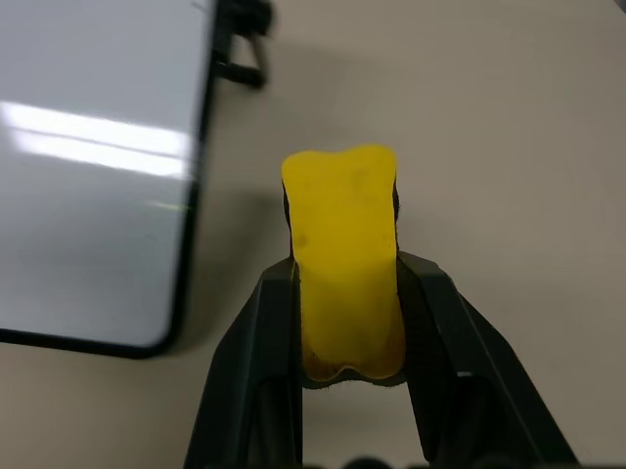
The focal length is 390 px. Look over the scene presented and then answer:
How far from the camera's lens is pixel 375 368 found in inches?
3.29

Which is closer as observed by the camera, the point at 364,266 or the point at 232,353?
the point at 232,353

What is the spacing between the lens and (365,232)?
9.5cm

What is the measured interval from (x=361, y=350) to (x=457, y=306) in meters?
0.02

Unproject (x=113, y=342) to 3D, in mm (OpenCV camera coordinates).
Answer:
(-68, 38, 134)

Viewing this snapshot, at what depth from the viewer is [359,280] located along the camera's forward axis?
0.09 meters

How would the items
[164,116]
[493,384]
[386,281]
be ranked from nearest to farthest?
[493,384] → [386,281] → [164,116]

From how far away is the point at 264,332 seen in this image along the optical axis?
6.7 centimetres

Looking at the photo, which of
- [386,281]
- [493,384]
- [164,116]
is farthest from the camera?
[164,116]

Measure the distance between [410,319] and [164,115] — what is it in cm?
11.0

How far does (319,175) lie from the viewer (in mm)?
104

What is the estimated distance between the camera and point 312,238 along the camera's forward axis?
0.313ft

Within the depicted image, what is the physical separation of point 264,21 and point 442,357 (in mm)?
137

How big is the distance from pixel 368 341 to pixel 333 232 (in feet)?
0.09

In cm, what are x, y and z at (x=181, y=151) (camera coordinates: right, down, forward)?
(-4.5, -3.0, 13.8)

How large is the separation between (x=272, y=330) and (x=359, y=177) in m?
0.05

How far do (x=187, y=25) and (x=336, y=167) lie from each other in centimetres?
8.4

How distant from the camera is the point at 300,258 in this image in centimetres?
9.3

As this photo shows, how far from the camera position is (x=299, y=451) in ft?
0.23

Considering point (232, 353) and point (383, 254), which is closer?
point (232, 353)

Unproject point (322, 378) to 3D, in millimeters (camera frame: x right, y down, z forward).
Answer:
(3, 32, 85)

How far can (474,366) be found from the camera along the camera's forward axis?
0.06m

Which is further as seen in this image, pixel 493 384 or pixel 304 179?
pixel 304 179
